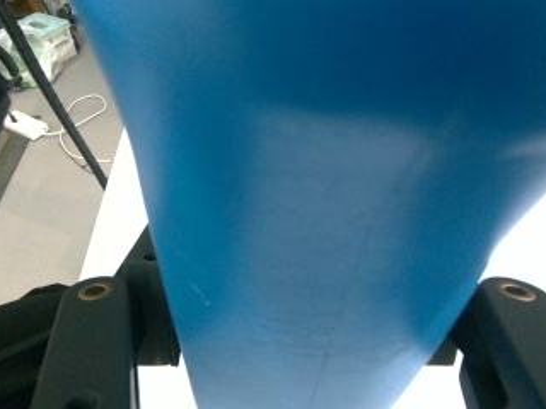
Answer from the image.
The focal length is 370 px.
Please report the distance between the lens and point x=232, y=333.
0.066 m
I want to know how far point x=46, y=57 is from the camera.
1.569 m
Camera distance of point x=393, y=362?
0.073 m
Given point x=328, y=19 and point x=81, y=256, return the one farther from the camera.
point x=81, y=256
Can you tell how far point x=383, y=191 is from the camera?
0.043 m
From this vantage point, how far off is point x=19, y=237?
1.148 m
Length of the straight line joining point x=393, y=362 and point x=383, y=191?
0.045 m
